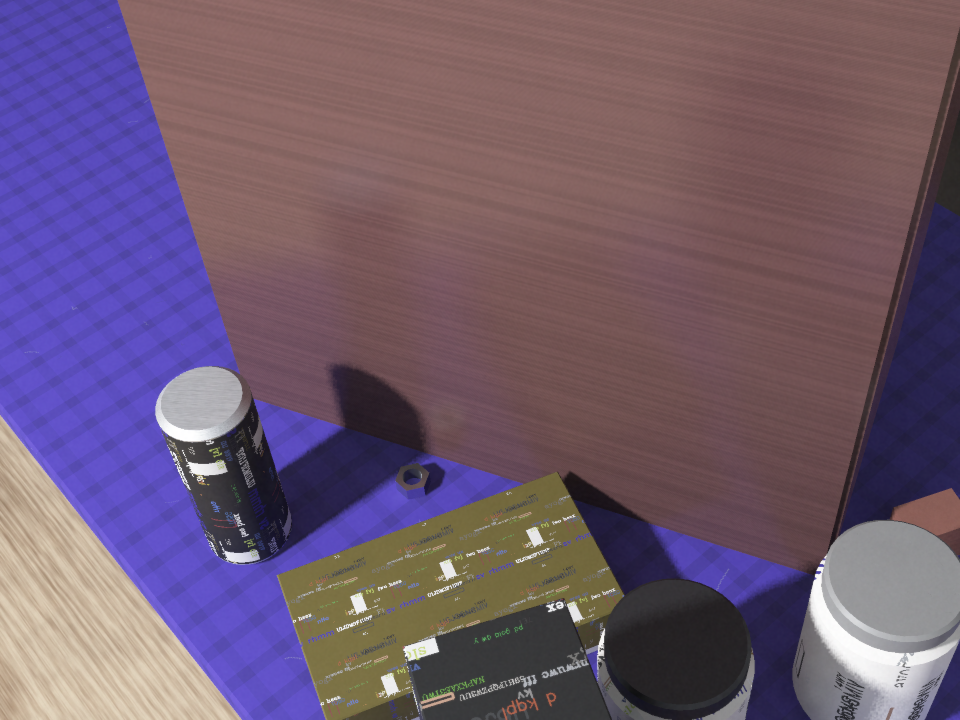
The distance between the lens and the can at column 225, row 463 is 71.4 cm.
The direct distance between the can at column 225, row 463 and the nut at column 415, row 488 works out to 14.1 cm.
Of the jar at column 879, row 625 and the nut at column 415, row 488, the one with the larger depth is the nut.
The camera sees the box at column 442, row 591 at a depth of 73.0 cm.
